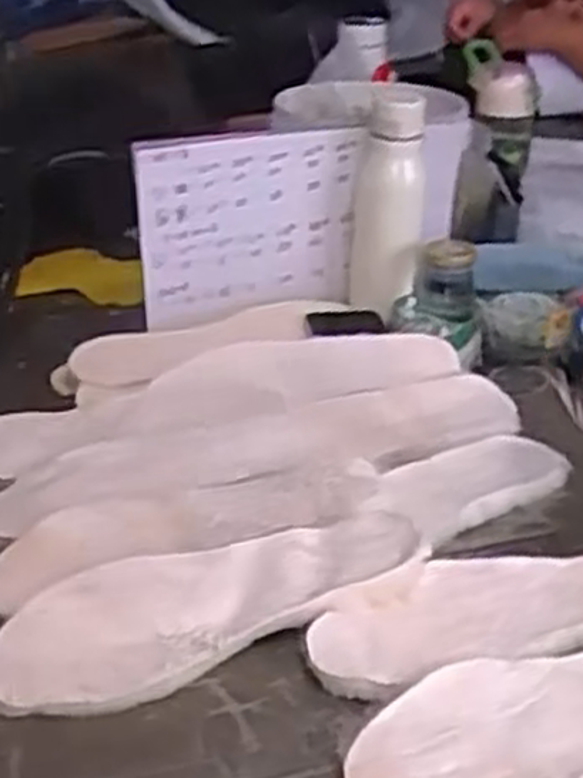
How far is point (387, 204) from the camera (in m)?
0.986
